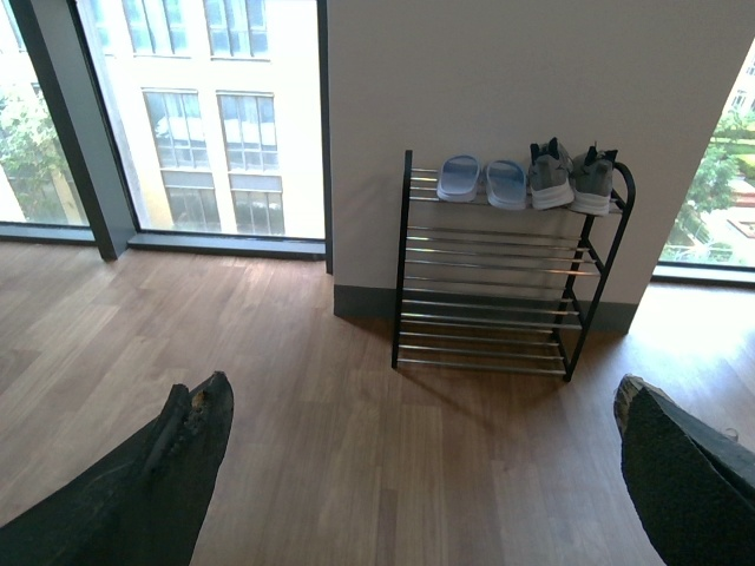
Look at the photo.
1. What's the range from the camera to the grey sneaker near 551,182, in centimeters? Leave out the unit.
93.4
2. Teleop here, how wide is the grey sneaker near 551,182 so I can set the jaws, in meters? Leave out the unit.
0.081
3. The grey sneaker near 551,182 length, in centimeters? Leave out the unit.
13.1
